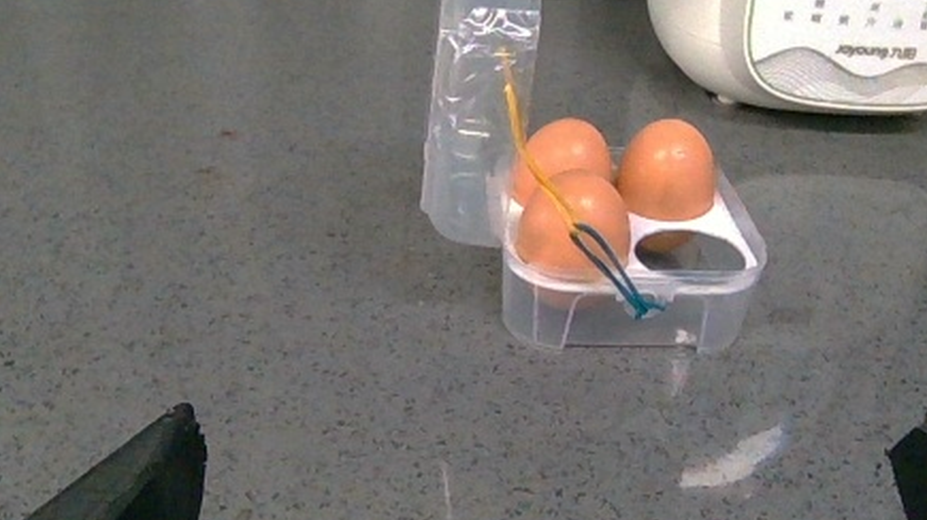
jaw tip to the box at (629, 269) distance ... 212 mm
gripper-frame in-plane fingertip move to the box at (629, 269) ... 48 mm to the right; 88 mm down
